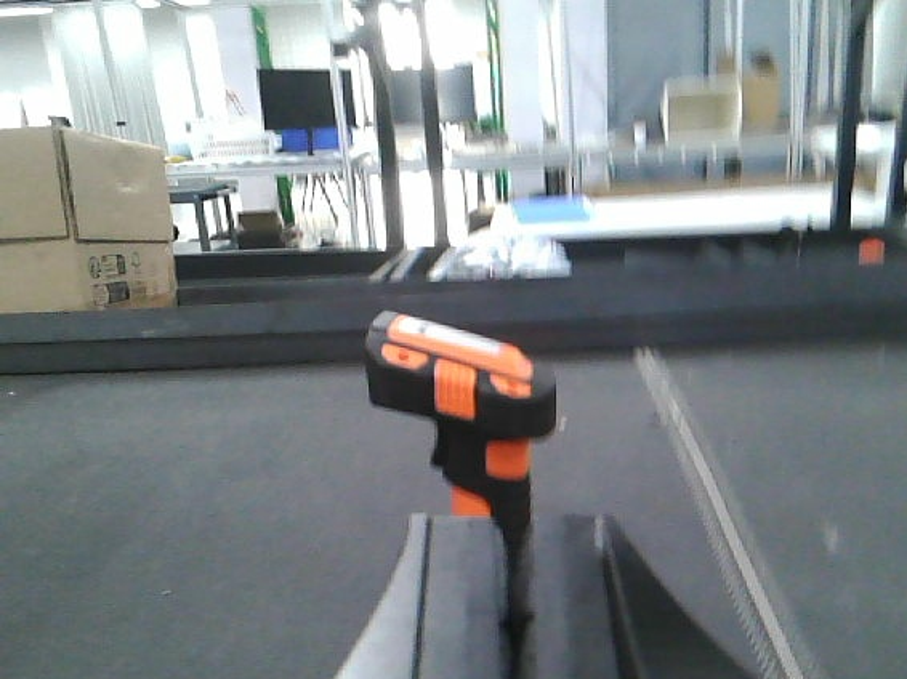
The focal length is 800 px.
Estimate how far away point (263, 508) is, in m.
0.622
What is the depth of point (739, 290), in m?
0.940
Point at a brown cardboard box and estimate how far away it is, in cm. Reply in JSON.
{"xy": [84, 196], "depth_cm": 98.4}
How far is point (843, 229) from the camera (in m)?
1.806
